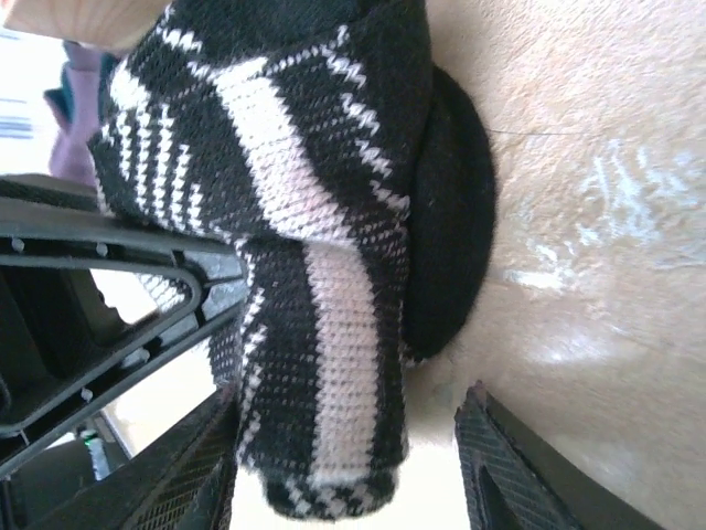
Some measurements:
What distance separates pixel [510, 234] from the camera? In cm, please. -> about 8.6cm
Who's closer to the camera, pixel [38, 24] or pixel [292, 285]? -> pixel [292, 285]
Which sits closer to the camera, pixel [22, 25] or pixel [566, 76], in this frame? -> pixel [566, 76]
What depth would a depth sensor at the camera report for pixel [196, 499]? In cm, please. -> about 7.5cm
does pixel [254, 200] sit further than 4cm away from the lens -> yes
